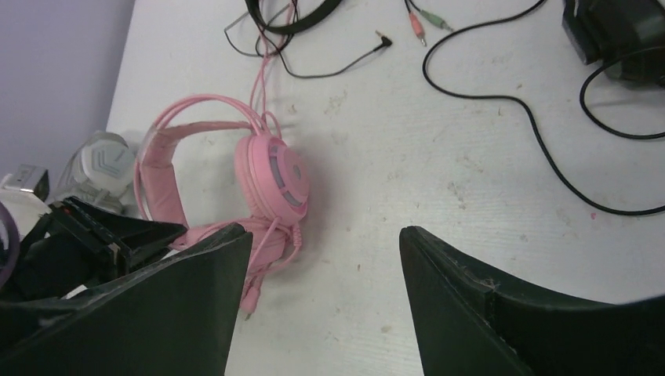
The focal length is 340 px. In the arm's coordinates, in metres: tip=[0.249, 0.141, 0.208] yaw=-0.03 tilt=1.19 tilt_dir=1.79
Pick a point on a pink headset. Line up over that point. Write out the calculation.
Pink headset: pixel (270, 172)
Where the gripper would land: (442, 253)
Gap right in the image ≈ -0.136 m
Gap up in the image ≈ 0.077 m
Image right, in the arm's axes = (cos(yaw), sin(yaw)) = (cos(-0.03), sin(-0.03)) = (1.000, -0.030)
Image up, in the arm's axes = (-sin(yaw), cos(yaw)) = (0.030, 1.000)
Move = gap right * image right + gap up * image up = -0.136 * (1.000, -0.030) + 0.077 * (0.030, 1.000) = (-0.134, 0.081) m
Target = tip + move = (0.249, 0.141) + (-0.134, 0.081) = (0.115, 0.222) m
Distance to move = sqrt((-0.134)^2 + 0.081^2) = 0.157 m
Lined up to begin with (within 0.02 m)? 0.157 >= 0.02, so no
